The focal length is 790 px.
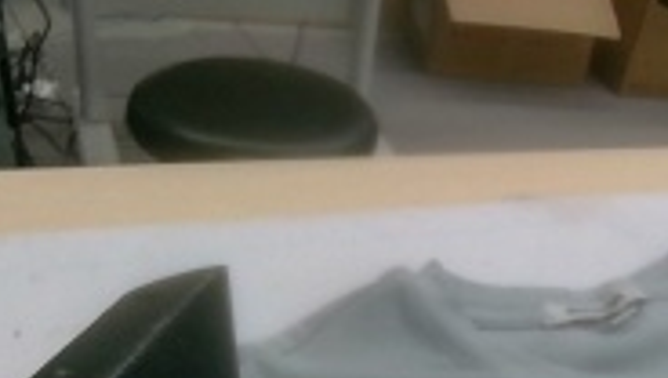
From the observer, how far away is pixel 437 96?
7.312ft

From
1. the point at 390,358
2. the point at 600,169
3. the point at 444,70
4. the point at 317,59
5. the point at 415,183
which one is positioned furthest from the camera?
the point at 444,70

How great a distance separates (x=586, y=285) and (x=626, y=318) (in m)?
0.030

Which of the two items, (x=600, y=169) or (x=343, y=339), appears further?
(x=600, y=169)

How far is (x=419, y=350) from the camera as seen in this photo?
0.306m

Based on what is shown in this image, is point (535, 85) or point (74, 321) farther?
point (535, 85)

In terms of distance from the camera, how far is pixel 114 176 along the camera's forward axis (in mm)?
430

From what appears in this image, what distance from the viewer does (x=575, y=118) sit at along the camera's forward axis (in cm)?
225.2

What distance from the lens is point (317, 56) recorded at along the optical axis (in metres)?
2.121

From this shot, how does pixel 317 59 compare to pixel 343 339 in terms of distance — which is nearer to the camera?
pixel 343 339

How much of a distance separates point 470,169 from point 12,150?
1.134 meters

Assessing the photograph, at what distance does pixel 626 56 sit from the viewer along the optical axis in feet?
7.943

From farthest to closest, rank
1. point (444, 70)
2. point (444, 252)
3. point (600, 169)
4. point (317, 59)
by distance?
1. point (444, 70)
2. point (317, 59)
3. point (600, 169)
4. point (444, 252)

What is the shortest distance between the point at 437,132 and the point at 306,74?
93.2 centimetres

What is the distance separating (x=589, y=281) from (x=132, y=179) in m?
0.238

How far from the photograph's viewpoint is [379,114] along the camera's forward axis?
208.7 centimetres

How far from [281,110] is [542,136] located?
4.045 ft

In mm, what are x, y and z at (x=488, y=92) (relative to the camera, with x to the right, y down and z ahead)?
(456, -281, 2319)

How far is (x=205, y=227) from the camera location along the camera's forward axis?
373 mm

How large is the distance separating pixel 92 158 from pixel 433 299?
1.426m

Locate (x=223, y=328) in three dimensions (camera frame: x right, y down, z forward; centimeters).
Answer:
(-1.3, 1.7, 9.8)

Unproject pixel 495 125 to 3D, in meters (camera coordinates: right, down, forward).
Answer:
(0.438, -0.171, 2.120)

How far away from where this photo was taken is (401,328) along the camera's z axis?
0.307 m
